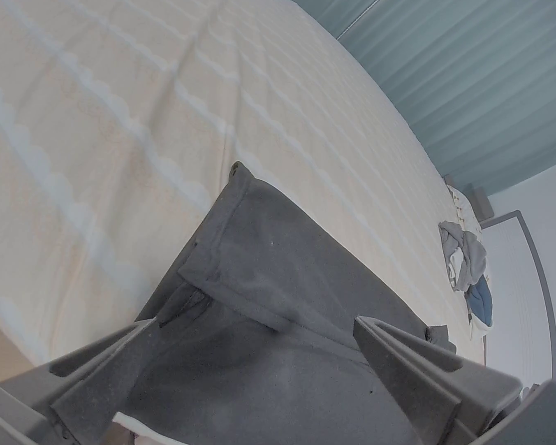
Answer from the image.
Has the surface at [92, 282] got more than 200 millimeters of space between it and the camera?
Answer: nope
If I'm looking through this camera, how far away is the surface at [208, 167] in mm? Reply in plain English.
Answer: It's roughly 168 millimeters from the lens.
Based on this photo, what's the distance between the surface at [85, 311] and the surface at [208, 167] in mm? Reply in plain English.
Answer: Around 136 millimeters, point to point.
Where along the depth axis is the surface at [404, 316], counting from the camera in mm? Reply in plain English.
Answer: 282 millimeters.
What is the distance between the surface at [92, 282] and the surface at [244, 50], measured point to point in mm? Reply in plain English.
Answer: My estimate is 361 millimeters.
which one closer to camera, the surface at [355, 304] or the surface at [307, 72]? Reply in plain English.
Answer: It looks like the surface at [355, 304] is nearer.
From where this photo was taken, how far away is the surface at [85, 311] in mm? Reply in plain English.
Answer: 84 millimeters.
